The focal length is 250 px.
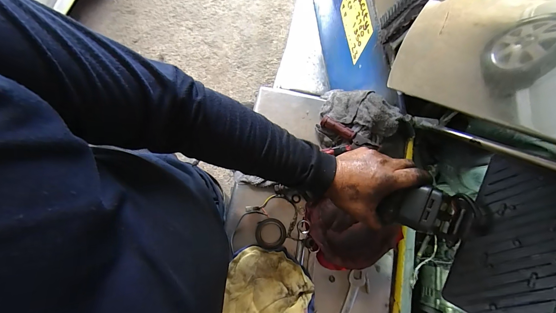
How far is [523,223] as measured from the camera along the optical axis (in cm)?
30.5

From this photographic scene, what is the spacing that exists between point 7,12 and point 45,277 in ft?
0.538

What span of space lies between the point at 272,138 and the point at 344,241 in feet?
0.815

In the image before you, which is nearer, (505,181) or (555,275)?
(555,275)

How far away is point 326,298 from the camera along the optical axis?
1.431ft

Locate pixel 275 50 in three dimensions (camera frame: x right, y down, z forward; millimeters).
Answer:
(-14, -660, 1535)

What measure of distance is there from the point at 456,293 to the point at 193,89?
43.1cm

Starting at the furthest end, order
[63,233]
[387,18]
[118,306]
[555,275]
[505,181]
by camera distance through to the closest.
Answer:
[387,18]
[505,181]
[555,275]
[118,306]
[63,233]

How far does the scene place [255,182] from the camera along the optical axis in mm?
471

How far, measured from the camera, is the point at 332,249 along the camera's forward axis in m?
0.449

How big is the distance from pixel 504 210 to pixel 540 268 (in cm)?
6.9

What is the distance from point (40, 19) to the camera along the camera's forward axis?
0.174m

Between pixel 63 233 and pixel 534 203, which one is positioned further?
pixel 534 203

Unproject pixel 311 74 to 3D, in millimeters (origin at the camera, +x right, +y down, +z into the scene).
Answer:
(143, -346, 1039)

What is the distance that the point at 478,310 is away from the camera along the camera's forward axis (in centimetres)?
31.3

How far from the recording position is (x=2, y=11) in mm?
153

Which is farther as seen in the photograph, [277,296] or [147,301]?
[277,296]

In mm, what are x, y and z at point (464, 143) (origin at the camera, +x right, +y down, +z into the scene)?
(495, -34, 656)

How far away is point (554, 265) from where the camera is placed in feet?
0.918

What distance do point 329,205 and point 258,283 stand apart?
0.183 metres

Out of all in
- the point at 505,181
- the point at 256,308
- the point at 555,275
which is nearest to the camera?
the point at 555,275

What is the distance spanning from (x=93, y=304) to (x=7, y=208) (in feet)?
0.313

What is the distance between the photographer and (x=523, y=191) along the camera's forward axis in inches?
12.32
